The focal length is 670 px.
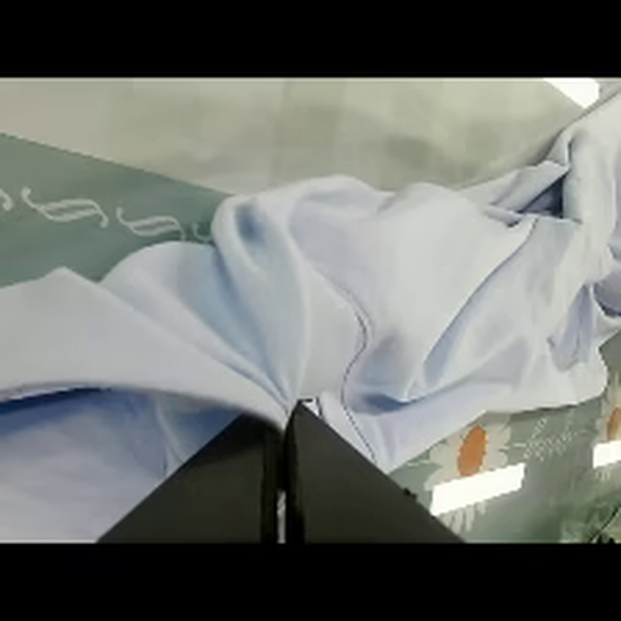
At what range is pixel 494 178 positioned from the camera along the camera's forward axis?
0.413 m

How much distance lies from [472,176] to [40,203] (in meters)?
0.268

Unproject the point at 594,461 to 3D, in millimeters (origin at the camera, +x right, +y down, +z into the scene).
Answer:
(302, 139, 657)

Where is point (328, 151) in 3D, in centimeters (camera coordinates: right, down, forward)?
(1.8, -7.7, 30.1)

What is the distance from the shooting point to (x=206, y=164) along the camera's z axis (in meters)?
0.254

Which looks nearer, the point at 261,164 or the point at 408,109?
the point at 261,164

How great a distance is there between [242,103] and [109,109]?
59 millimetres

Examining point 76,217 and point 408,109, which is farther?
point 408,109

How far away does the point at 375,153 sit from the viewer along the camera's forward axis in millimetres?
326

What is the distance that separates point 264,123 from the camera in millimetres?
271

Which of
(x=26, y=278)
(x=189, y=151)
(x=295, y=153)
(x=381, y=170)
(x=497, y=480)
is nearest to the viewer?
(x=26, y=278)

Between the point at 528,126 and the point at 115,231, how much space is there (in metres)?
0.313

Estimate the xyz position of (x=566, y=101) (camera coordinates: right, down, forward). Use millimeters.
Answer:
(197, -156, 471)

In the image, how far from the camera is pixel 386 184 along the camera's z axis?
1.102 feet

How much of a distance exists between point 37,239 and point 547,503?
514 mm

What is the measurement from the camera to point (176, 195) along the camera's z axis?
24.6cm

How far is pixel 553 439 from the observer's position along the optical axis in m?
0.567

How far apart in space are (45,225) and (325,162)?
136 millimetres

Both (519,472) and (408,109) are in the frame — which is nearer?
(408,109)

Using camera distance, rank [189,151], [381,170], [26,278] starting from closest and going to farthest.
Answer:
[26,278] < [189,151] < [381,170]

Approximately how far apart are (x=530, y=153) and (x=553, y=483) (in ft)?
0.978

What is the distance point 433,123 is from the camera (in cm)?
35.7

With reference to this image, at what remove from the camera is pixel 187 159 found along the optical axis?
247 millimetres
